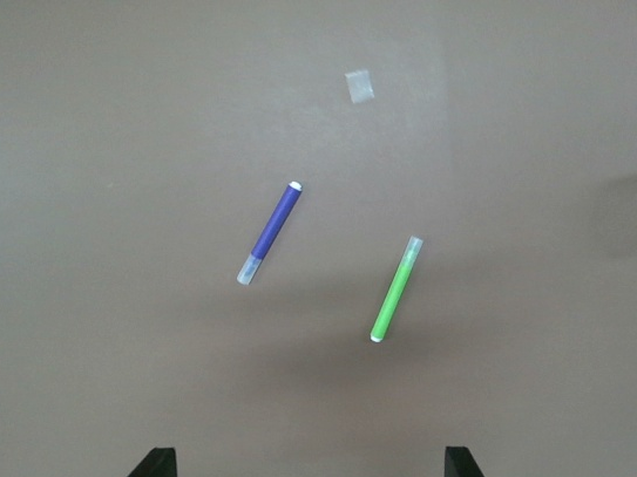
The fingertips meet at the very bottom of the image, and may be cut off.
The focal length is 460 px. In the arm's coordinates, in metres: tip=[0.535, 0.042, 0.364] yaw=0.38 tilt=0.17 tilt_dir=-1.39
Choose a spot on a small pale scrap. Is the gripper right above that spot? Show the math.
Small pale scrap: at (358, 81)
Going straight down, the gripper lands at: (341, 258)
Error right in the image ≈ 0.022 m
Error up in the image ≈ 0.193 m
Image right, in the arm's axes = (cos(yaw), sin(yaw)) = (cos(0.38), sin(0.38)) = (0.929, 0.371)
Image up, in the arm's axes = (-sin(yaw), cos(yaw)) = (-0.371, 0.929)
Move = error right * image right + error up * image up = 0.022 * (0.929, 0.371) + 0.193 * (-0.371, 0.929) = (-0.051, 0.187) m
Target = tip + move = (0.535, 0.042) + (-0.051, 0.187) = (0.484, 0.229) m
Length of the move = sqrt((-0.051)^2 + 0.187^2) = 0.194 m
Lined up (within 0.02 m)? 0.194 >= 0.02, so no
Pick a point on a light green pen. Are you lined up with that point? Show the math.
Light green pen: at (413, 246)
Going straight down, the gripper lands at: (341, 258)
Error right in the image ≈ 0.083 m
Error up in the image ≈ 0.013 m
Image right, in the arm's axes = (cos(yaw), sin(yaw)) = (cos(0.38), sin(0.38)) = (0.929, 0.371)
Image up, in the arm's axes = (-sin(yaw), cos(yaw)) = (-0.371, 0.929)
Move = error right * image right + error up * image up = 0.083 * (0.929, 0.371) + 0.013 * (-0.371, 0.929) = (0.072, 0.043) m
Target = tip + move = (0.535, 0.042) + (0.072, 0.043) = (0.607, 0.085) m
Length of the move = sqrt(0.072^2 + 0.043^2) = 0.084 m
Lined up (within 0.02 m)? 0.084 >= 0.02, so no
